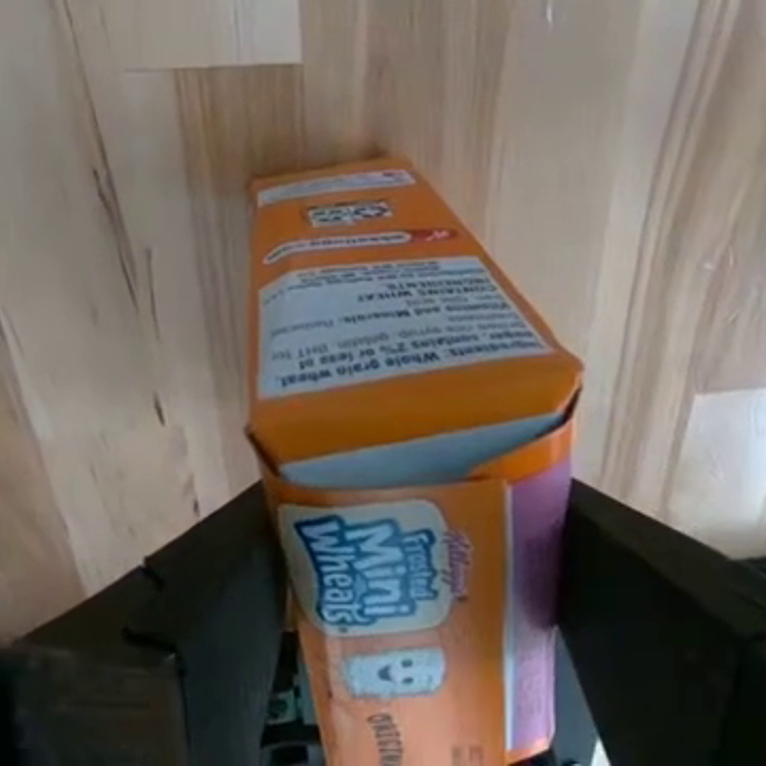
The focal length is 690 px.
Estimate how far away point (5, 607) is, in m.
0.24
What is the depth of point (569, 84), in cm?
18.4
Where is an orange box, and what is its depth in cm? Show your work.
Position in the image: (418, 375)
Opposite edges: (262, 459), (568, 465)
Size in the image = √((568 − 262)² + (465 − 459)²) = 306 px
Physical size ≈ 3.7 cm
Depth = focal length × physical size / size in the image = 690 × 3.7 / 306 = 8.3 cm
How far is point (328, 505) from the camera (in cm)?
8.2
